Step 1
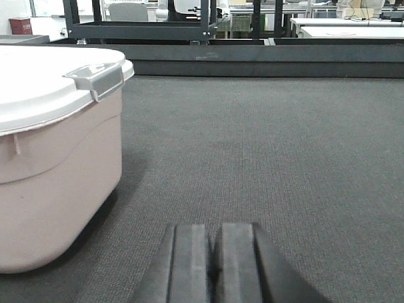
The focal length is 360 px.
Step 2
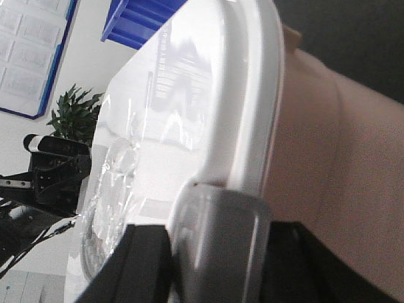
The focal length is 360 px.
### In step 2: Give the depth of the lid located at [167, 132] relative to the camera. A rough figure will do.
15 cm

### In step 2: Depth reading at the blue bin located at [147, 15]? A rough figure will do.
87 cm

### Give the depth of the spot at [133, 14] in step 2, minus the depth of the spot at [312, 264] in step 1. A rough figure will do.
56 cm

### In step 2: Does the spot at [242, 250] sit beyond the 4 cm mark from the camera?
yep

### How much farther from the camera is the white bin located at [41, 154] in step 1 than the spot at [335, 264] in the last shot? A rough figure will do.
18 cm

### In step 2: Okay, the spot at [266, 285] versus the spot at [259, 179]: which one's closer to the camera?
the spot at [266, 285]

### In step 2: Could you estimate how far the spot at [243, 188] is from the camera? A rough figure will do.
10 cm

